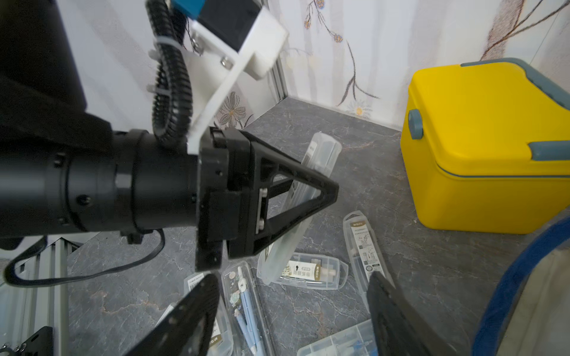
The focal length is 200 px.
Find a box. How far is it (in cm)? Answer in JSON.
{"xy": [485, 140], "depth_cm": 22.9}
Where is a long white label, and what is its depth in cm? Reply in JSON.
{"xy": [369, 254], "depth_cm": 30.0}
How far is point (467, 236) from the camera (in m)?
0.305
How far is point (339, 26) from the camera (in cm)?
48.3
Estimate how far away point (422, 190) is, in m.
0.309
